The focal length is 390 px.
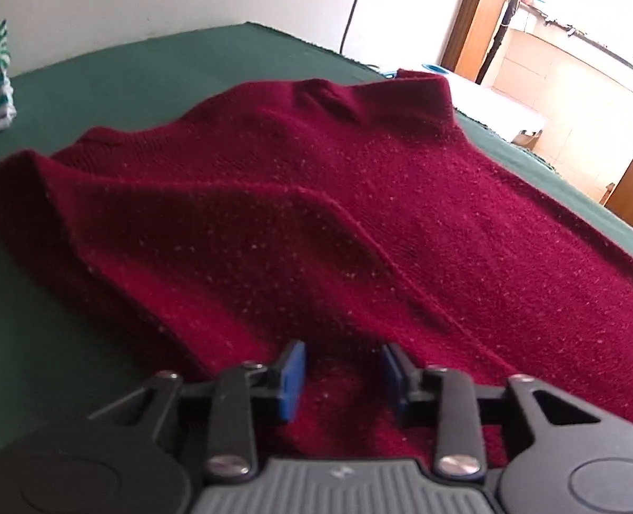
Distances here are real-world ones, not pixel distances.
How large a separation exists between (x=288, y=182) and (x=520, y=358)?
0.18m

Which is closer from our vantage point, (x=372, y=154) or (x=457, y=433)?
(x=457, y=433)

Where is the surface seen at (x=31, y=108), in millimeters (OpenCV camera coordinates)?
(-306, -157, 306)

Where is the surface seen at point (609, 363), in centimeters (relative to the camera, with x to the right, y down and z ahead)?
(17.5, 6.4, 17.7)

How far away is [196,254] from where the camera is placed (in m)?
0.17

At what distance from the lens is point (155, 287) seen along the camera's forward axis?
0.15 meters

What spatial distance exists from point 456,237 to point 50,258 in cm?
24.5

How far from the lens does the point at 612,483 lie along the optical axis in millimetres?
43

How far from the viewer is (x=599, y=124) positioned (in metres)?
1.80

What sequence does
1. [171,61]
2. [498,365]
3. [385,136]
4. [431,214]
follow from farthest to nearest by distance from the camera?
[171,61]
[385,136]
[431,214]
[498,365]

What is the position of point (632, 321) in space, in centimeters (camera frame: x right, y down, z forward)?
(22.6, 4.7, 20.6)

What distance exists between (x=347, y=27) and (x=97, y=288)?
0.86 metres

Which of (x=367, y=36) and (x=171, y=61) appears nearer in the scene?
(x=171, y=61)

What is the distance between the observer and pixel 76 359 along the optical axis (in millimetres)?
145

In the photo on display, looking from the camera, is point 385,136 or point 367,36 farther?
point 367,36

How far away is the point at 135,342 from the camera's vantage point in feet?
0.48

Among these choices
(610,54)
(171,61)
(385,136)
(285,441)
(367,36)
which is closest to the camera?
(285,441)

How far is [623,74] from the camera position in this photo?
4.854ft

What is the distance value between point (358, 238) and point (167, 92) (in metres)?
0.29

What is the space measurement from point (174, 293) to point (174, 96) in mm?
280

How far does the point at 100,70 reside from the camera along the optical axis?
1.281 ft

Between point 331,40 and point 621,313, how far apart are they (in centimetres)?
83.9

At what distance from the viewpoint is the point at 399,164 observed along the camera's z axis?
0.30 metres
